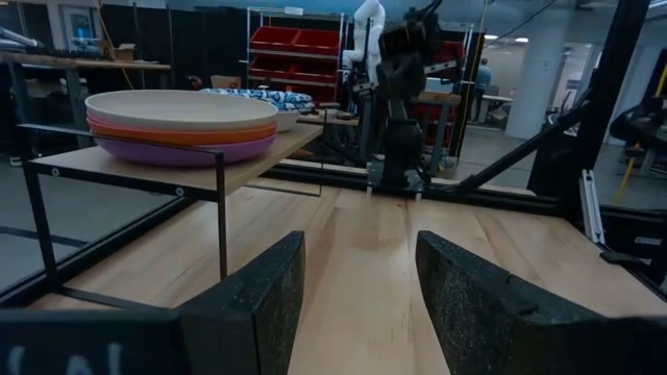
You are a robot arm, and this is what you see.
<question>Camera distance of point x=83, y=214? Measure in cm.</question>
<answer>229.5 cm.</answer>
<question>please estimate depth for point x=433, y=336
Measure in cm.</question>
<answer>34.9 cm.</answer>
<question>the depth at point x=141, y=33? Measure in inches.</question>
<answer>143.7 in.</answer>
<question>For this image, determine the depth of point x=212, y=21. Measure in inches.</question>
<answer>144.7 in.</answer>
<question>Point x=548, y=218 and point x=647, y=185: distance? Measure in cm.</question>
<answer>399.0 cm.</answer>
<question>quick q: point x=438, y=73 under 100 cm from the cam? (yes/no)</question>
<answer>Yes.</answer>
